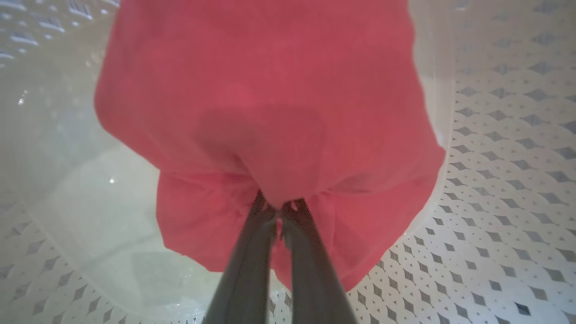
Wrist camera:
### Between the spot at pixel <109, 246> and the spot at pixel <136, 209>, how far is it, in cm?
roughly 3.3 cm

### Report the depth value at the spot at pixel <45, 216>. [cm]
roughly 12.1 cm

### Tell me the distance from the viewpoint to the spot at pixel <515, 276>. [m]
roughly 0.111 m

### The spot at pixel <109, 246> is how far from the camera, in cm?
roughly 13.8 cm

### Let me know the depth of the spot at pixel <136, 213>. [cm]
roughly 13.6 cm

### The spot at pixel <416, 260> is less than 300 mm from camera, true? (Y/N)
Y

